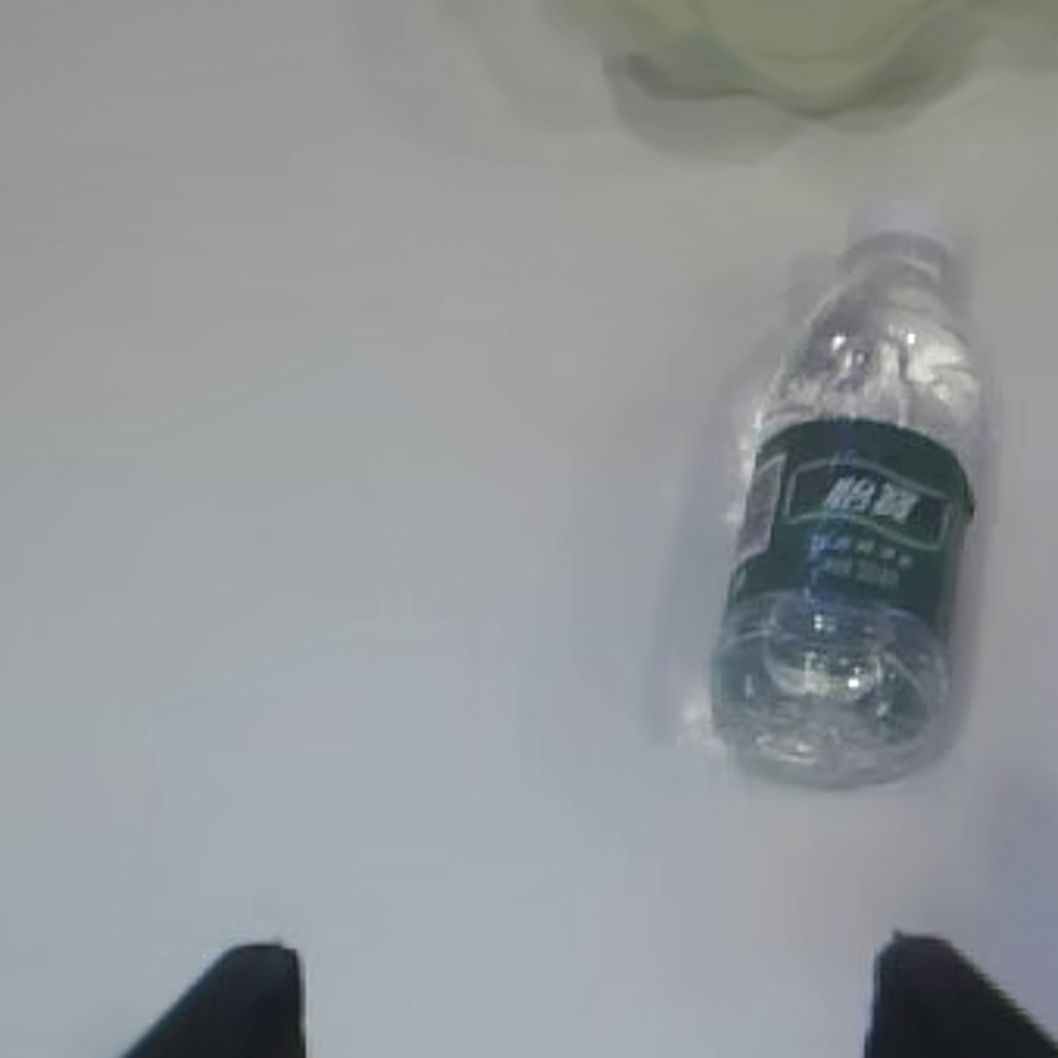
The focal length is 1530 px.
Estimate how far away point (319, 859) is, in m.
0.43
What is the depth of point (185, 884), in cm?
43.4
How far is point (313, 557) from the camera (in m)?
0.48
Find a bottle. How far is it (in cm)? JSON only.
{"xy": [834, 675], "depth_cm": 38.2}
